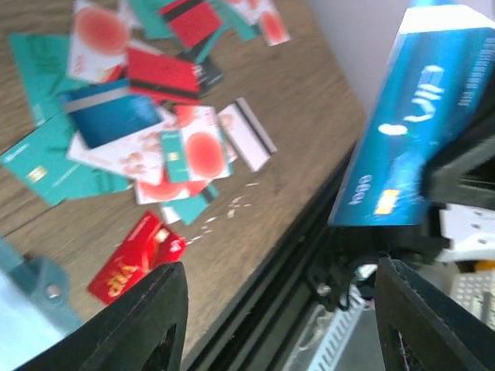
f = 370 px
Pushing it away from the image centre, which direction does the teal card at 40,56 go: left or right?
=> left
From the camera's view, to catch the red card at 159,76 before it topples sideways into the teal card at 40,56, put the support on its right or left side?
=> left
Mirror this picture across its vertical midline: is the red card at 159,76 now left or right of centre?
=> right
